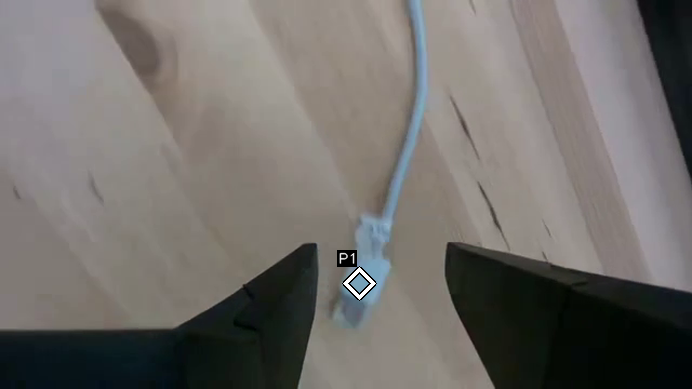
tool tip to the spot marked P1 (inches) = 1.1
